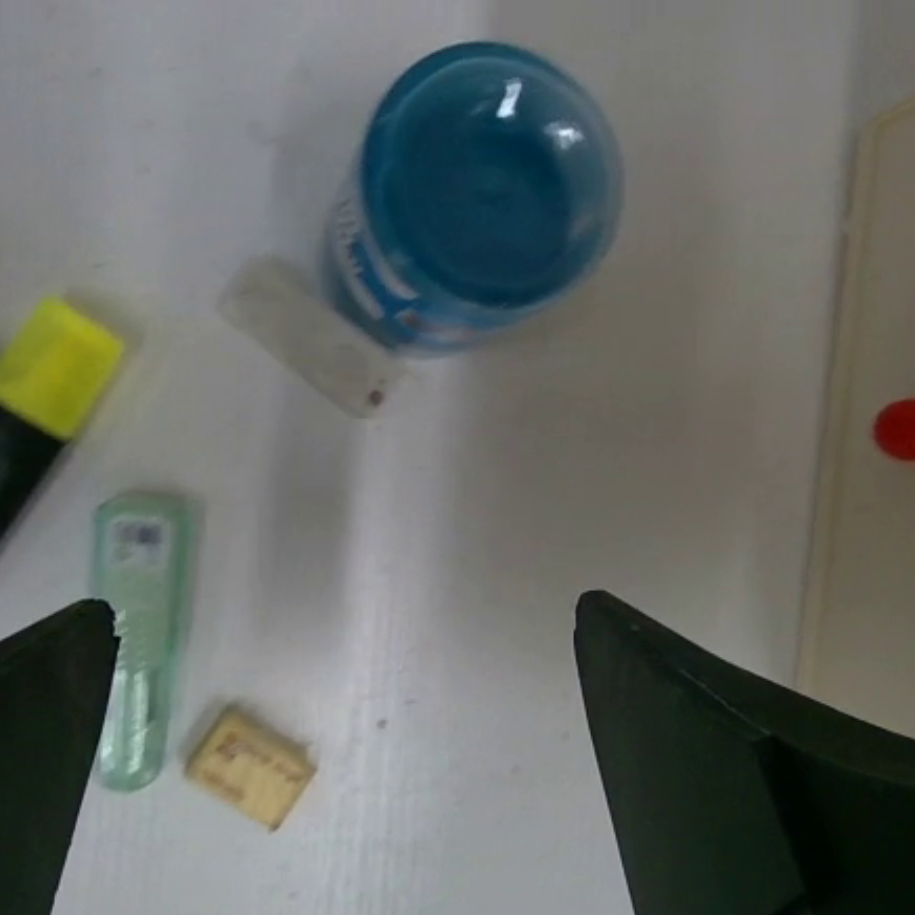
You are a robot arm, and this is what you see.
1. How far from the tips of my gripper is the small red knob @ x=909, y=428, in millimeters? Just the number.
200
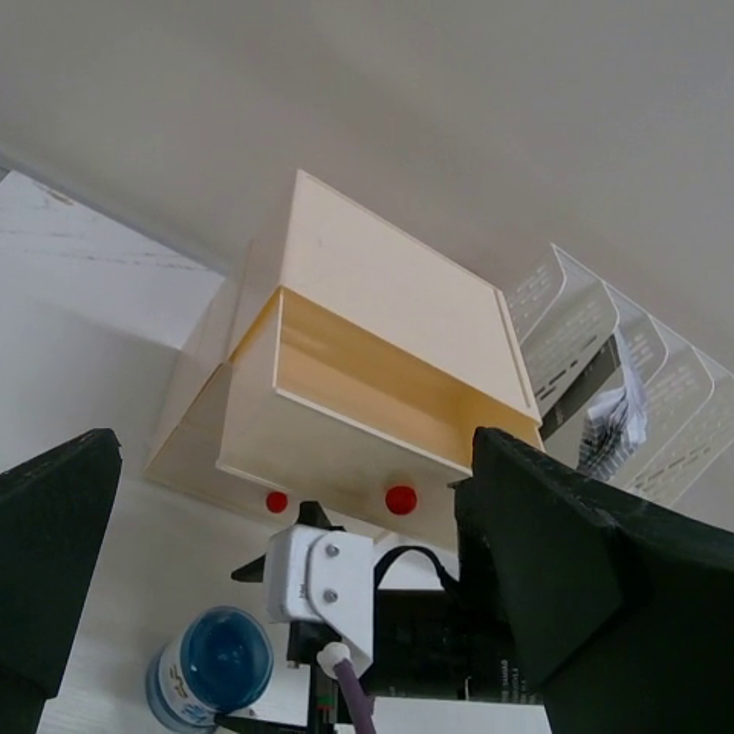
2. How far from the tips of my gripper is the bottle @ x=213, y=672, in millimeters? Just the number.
288
